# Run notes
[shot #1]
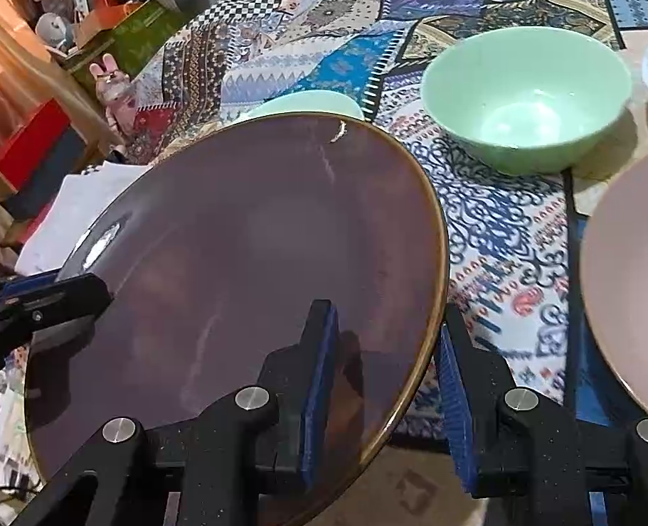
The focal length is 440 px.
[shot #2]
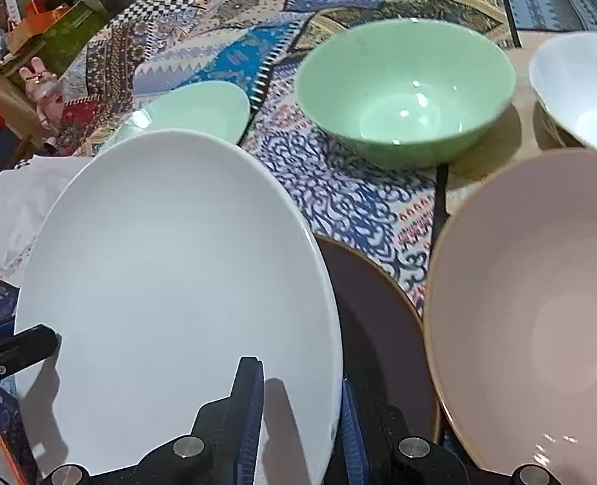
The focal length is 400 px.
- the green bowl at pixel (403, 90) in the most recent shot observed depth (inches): 11
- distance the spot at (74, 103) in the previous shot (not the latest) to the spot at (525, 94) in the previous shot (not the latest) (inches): 69
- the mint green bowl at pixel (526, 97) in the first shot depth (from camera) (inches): 12
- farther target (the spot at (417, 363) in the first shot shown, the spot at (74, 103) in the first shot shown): spot at (74, 103) in the first shot shown
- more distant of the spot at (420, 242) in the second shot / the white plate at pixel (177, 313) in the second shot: spot at (420, 242) in the second shot
